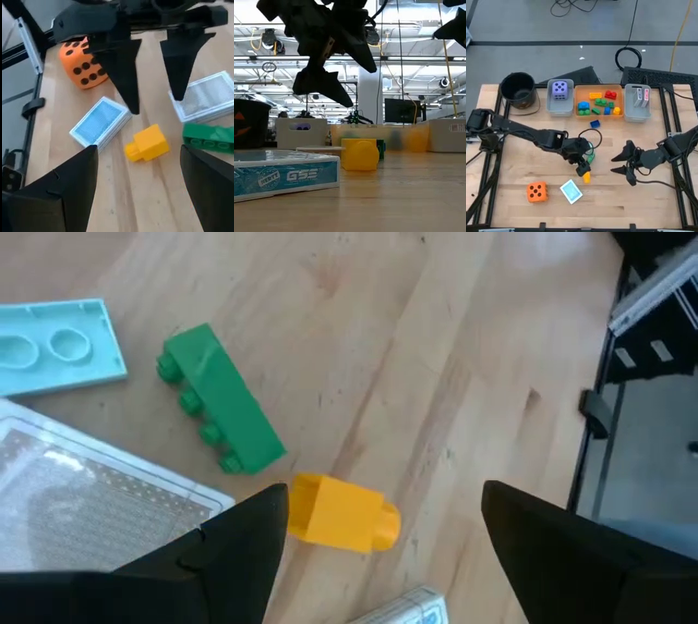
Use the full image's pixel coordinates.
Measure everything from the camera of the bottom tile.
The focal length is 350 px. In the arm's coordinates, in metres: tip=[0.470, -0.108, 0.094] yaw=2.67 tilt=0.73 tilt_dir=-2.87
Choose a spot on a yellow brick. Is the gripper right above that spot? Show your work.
Yellow brick: at (340, 514)
Where the gripper would land: (276, 484)
Offset right in the picture ≈ 0.020 m
Offset up in the picture ≈ -0.013 m
Picture right, in the arm's axes = (cos(yaw), sin(yaw)) = (cos(2.67), sin(2.67)) = (-0.891, 0.454)
Picture up, in the arm's axes = (-sin(yaw), cos(yaw)) = (-0.454, -0.891)
Move = offset right · picture right + offset up · picture up = 0.020 · (-0.891, 0.454) + (-0.013) · (-0.454, -0.891) = (-0.012, 0.021) m
Goal = tip + move = (0.470, -0.108) + (-0.012, 0.021) = (0.458, -0.087) m
Distance to move = √((-0.012)² + 0.021²) = 0.024 m
Lined up (within 0.02 m)? 0.024 ≥ 0.02, so no
